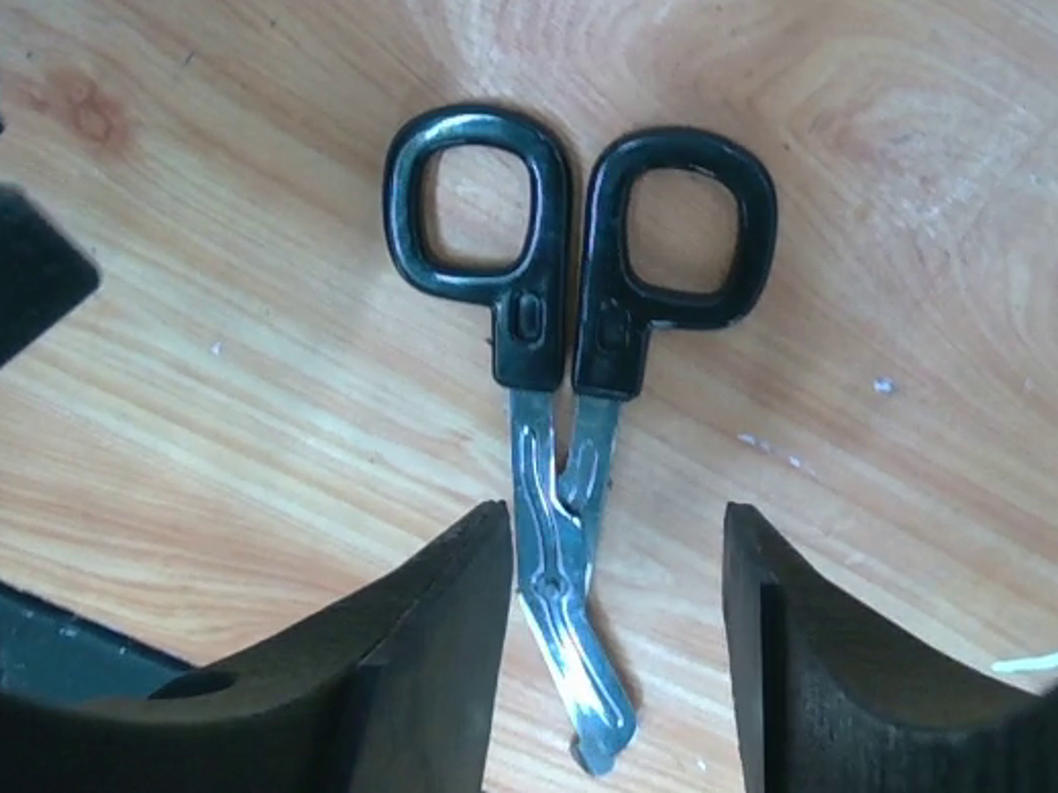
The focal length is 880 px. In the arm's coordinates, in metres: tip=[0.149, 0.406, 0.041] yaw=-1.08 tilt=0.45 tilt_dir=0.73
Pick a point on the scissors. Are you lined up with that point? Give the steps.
Scissors: at (624, 304)
Spot straight below the gripper: (631, 468)
Error right in the picture ≈ -0.001 m
Error up in the picture ≈ 0.034 m
Picture right, in the arm's axes = (cos(yaw), sin(yaw)) = (cos(-1.08), sin(-1.08)) = (0.471, -0.882)
Picture up, in the arm's axes = (-sin(yaw), cos(yaw)) = (0.882, 0.471)
Move = error right · picture right + error up · picture up = -0.001 · (0.471, -0.882) + 0.034 · (0.882, 0.471) = (0.030, 0.017) m
Goal = tip + move = (0.149, 0.406) + (0.030, 0.017) = (0.179, 0.423) m
Distance to move = √(0.030² + 0.017²) = 0.034 m
Lined up (within 0.02 m)? 0.034 ≥ 0.02, so no
